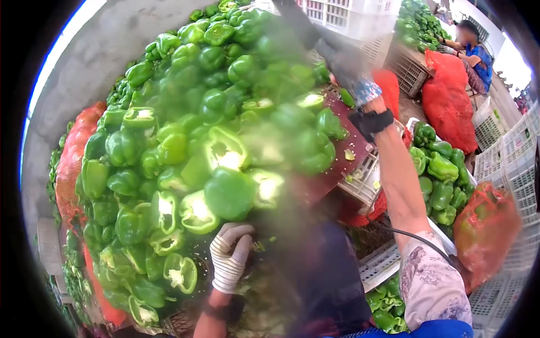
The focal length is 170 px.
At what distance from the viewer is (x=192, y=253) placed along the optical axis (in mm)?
336

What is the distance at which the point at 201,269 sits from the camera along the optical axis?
12.67 inches

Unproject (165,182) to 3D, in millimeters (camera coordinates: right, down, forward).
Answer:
(-259, 17, 308)

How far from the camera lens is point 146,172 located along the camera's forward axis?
1.017 feet

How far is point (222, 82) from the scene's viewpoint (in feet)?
1.367

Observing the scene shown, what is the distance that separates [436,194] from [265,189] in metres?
0.528

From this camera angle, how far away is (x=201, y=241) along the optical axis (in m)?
0.348

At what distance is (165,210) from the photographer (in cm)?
30.6

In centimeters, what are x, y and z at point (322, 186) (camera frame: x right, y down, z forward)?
(8.4, 2.7, 38.7)

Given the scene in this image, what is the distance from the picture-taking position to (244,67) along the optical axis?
36.2cm

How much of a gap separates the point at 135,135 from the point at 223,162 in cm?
32.7

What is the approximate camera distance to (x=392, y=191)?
0.246 meters

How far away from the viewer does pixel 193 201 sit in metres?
0.332

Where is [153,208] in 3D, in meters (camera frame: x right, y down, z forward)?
(-0.302, 0.077, 0.307)

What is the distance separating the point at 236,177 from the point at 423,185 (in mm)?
555
